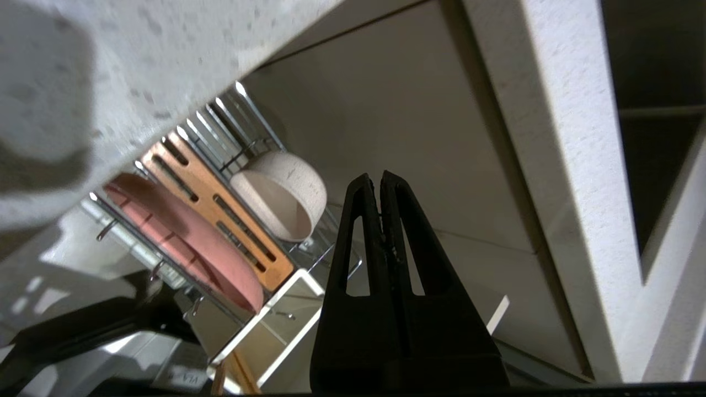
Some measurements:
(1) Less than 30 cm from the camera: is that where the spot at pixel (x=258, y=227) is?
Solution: No.
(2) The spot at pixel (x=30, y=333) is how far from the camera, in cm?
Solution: Around 76.2 cm.
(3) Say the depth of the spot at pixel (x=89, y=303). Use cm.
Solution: Around 81.6 cm.
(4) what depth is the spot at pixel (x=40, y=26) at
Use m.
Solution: Around 0.110 m.
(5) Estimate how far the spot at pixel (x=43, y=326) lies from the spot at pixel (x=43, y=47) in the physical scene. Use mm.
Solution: Around 933 mm.
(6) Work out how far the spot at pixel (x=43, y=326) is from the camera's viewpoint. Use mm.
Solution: Around 773 mm.
